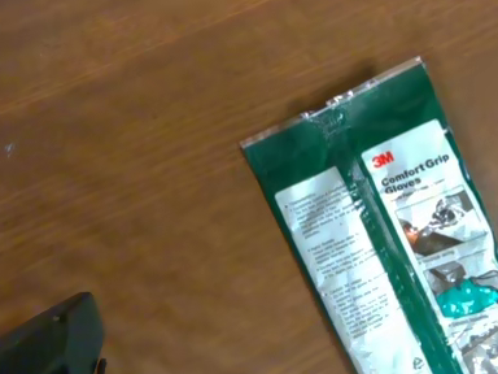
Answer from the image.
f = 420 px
Input: What is the depth gap between the gripper fingertips and the green packet at (359, 169), along the approach direction only?
Output: Approx. 200 millimeters
Input: Work out how far left or right the green packet at (359, 169) is from the claw.
Output: Right: 35 millimeters
